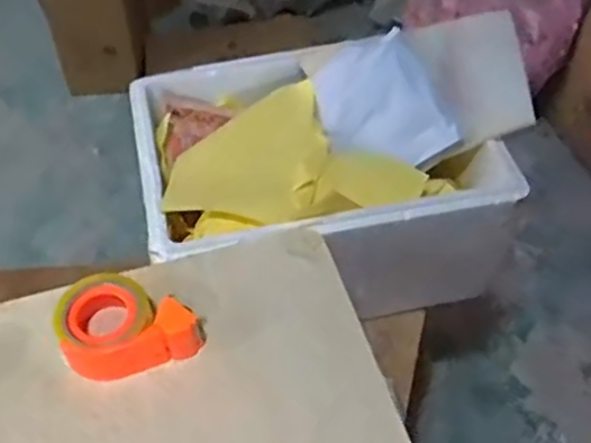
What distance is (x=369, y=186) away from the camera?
3.483ft

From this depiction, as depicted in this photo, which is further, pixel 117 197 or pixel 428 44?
pixel 117 197

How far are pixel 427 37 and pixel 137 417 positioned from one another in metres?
0.70

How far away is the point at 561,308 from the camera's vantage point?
1652 millimetres

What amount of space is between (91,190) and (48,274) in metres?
0.84

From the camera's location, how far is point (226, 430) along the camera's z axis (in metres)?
0.70

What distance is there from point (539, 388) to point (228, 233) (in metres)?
0.92

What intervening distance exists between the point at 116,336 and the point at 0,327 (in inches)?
5.59

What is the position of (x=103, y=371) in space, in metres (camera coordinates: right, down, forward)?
(-0.202, 0.158, 0.721)

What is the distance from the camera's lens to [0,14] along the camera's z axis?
2.21m

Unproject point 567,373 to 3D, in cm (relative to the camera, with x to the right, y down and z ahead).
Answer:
(58.2, 32.6, 148.3)

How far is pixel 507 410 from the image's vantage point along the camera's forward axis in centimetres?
145.6

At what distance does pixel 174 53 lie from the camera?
2.15 meters

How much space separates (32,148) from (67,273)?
36.07 inches

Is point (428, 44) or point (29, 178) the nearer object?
point (428, 44)

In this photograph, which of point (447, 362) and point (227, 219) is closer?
point (227, 219)

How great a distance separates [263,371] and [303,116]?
438mm

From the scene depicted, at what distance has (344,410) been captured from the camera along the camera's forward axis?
69.2 cm

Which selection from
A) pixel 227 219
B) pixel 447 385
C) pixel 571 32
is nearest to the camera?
pixel 227 219

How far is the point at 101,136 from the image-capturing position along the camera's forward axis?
193.8 centimetres

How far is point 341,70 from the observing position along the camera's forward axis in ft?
3.31

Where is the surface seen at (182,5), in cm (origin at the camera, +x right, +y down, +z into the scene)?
(-34.4, -65.5, 213.3)

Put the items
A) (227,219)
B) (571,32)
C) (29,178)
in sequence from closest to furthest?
1. (227,219)
2. (571,32)
3. (29,178)
